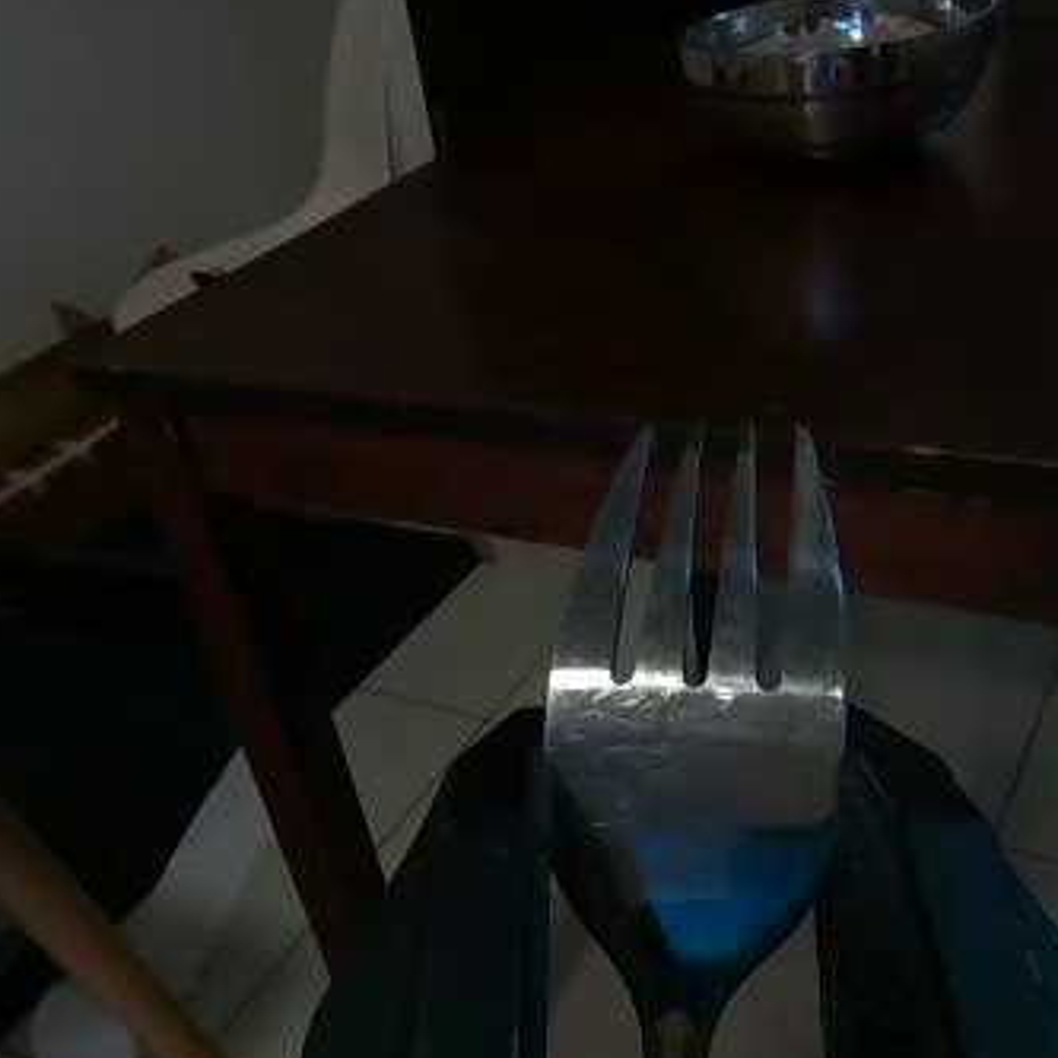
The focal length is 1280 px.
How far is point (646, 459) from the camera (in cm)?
13.6
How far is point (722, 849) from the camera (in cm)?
9.5
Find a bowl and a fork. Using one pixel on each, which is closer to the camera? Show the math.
Bowl: pixel (840, 61), depth ≈ 62.5 cm
Fork: pixel (694, 751), depth ≈ 9.8 cm
Compare the depths: 9.8 < 62.5
Closer: fork
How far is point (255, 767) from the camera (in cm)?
76.3
